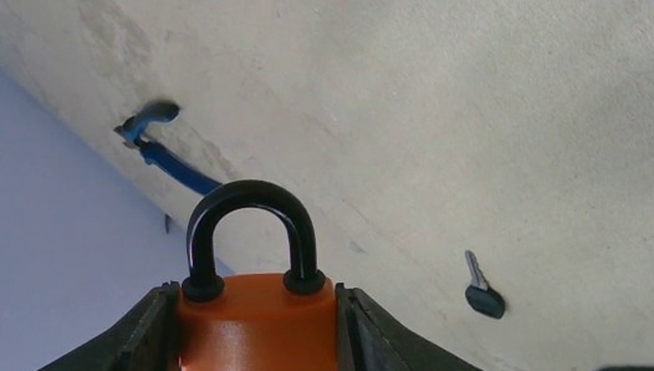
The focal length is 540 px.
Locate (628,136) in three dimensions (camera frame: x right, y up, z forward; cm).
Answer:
(11.8, 1.9, 22.6)

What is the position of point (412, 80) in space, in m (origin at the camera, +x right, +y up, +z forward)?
(0.041, 0.052, 0.272)

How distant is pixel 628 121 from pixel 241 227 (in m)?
0.434

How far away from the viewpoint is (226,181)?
0.517 meters

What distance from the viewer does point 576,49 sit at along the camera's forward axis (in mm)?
211

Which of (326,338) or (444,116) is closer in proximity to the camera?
(326,338)

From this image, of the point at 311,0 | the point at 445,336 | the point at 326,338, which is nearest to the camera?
the point at 326,338

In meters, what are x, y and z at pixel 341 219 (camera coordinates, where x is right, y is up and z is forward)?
(0.010, -0.027, 0.430)

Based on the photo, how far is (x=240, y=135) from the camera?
1.409 ft

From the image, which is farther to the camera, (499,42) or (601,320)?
(601,320)

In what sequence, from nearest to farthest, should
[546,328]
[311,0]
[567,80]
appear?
[567,80] < [311,0] < [546,328]

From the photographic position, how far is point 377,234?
1.350ft

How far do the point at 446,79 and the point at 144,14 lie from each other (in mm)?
234

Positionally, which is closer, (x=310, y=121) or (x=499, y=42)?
(x=499, y=42)

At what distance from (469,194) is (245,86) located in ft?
0.540

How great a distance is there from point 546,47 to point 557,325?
0.206m

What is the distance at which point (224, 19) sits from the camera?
0.327 meters

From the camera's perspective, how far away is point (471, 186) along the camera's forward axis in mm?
305

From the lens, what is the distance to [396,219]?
14.95 inches

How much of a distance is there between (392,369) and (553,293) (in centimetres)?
27.5

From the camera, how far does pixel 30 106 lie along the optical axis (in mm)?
765

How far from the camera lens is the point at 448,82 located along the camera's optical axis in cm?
26.0

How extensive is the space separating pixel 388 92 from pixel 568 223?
111 millimetres
